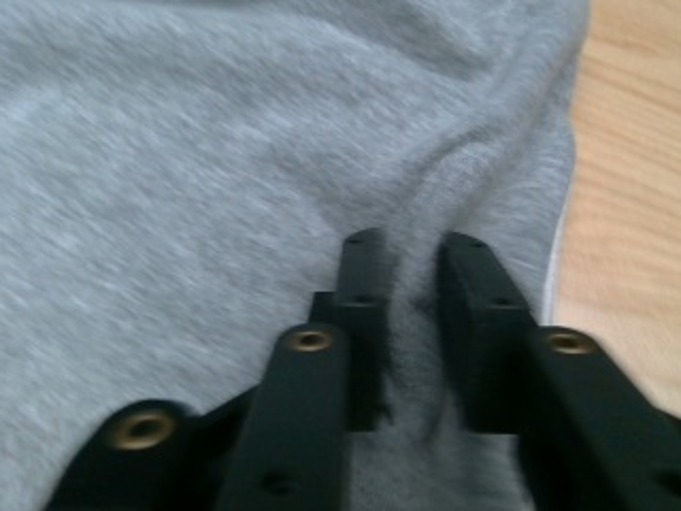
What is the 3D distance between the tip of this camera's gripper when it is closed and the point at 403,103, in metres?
0.048

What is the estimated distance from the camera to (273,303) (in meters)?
0.097

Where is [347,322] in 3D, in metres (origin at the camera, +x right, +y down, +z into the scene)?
(0.001, 0.011, 0.077)

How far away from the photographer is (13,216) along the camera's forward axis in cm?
10.8

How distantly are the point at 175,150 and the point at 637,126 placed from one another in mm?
138

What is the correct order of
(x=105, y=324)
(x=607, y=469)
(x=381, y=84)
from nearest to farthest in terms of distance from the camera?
1. (x=607, y=469)
2. (x=105, y=324)
3. (x=381, y=84)

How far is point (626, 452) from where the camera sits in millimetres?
50

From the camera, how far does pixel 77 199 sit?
11.0 centimetres

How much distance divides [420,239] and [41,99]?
103 millimetres

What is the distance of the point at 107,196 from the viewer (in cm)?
10.9

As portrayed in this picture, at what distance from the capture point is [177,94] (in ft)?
0.401

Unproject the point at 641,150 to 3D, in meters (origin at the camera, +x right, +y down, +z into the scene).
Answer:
(0.094, -0.033, 0.137)

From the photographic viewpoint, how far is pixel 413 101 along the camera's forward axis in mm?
122

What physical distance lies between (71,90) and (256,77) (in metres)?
0.048

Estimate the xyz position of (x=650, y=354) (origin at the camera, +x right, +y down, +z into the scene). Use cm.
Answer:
(7.8, 2.5, 11.1)

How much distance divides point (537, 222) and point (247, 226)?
0.220 ft

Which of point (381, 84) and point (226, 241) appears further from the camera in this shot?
point (381, 84)

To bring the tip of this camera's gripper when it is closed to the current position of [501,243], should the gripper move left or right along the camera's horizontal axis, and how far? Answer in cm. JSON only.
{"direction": "right", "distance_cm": 2.0}

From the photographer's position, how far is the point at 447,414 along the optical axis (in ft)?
0.287

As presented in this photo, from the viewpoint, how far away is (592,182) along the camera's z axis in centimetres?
13.0

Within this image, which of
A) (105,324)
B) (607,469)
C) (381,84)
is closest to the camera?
(607,469)

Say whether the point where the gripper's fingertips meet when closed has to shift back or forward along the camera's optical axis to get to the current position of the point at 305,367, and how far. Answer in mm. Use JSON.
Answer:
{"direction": "back", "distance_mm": 45}

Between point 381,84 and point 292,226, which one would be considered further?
point 381,84

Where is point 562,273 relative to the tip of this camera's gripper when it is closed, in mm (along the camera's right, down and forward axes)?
(39, -2, 2)

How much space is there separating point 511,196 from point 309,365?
0.071 m
